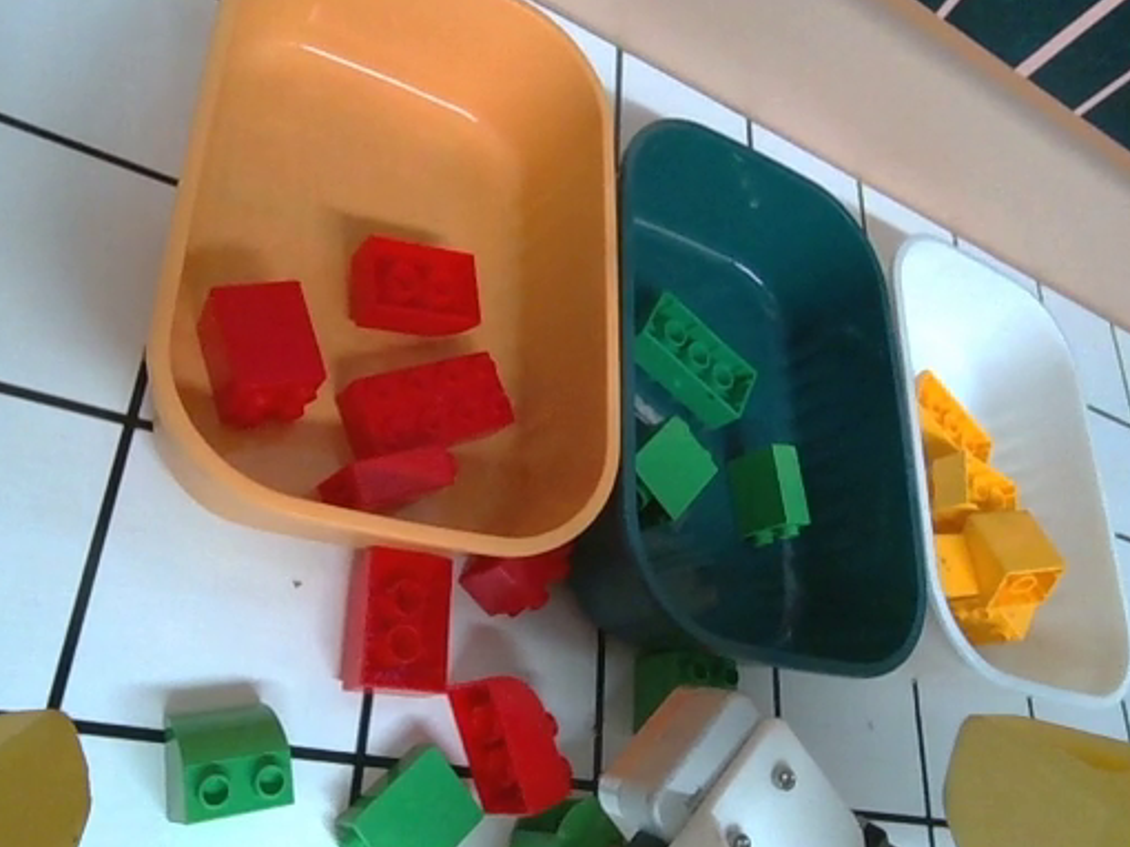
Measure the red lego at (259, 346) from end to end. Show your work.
Real span ≈ 4.8 cm
Opposite edges: (243, 284), (278, 419)
Span in pixels = √((278 − 243)² + (419 − 284)²) = 139 px
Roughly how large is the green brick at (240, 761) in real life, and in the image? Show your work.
Real span ≈ 3.5 cm
Opposite edges: (168, 770), (289, 756)
Span in pixels = √((289 − 168)² + (770 − 756)²) = 122 px
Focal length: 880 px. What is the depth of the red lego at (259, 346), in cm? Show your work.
Depth = focal length × real span ÷ span in pixels = 880 × 4.8 ÷ 139 = 30.4 cm
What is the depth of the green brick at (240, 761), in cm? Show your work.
Depth = focal length × real span ÷ span in pixels = 880 × 3.5 ÷ 122 = 25.2 cm
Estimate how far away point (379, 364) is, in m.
0.35
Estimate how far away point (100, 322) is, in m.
0.31
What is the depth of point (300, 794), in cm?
28.9
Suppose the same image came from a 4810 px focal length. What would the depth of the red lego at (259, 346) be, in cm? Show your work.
Depth = focal length × real span ÷ span in pixels = 4810 × 4.8 ÷ 139 = 166.1 cm
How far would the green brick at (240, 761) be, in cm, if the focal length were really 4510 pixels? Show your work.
Depth = focal length × real span ÷ span in pixels = 4510 × 3.5 ÷ 122 = 129.4 cm
